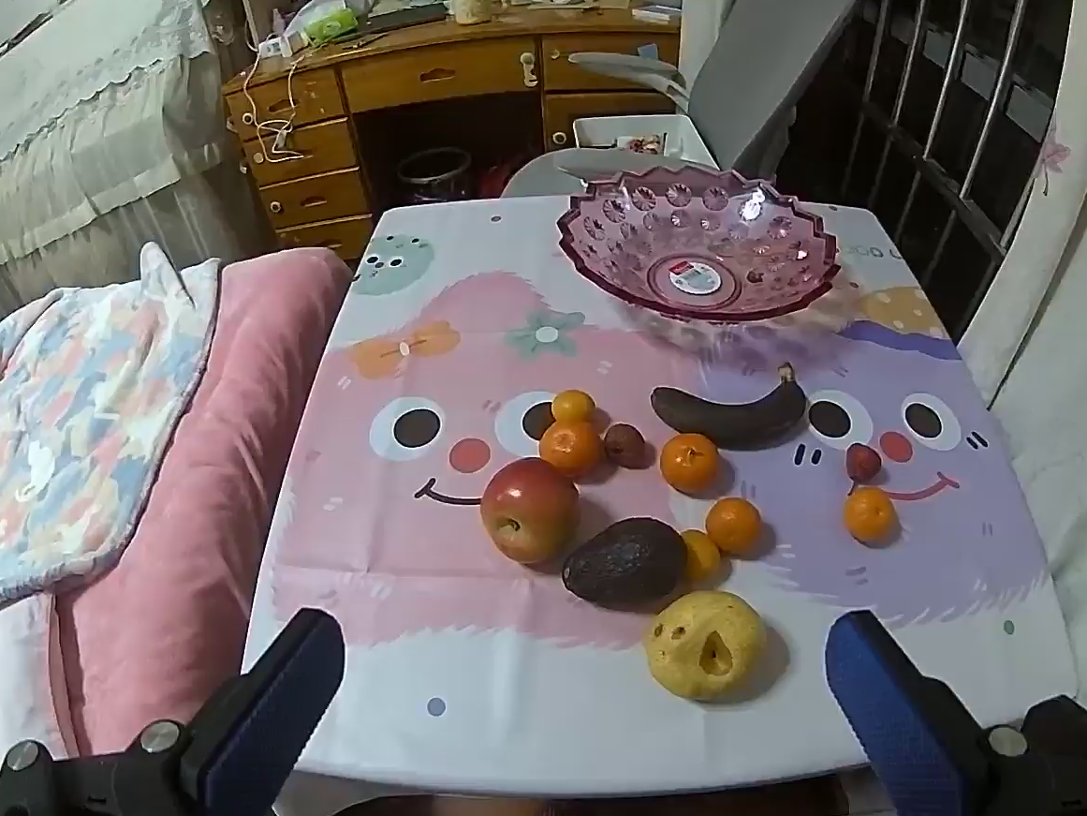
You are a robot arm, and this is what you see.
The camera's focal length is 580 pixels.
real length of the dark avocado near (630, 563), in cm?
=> 8.3 centimeters
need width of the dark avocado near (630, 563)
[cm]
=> 5.3 centimeters
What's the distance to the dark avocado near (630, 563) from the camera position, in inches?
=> 13.8 inches
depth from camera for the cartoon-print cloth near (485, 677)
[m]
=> 0.361 meters
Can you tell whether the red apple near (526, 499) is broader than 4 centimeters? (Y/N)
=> Y
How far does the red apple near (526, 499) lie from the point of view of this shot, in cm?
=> 36.9 centimeters
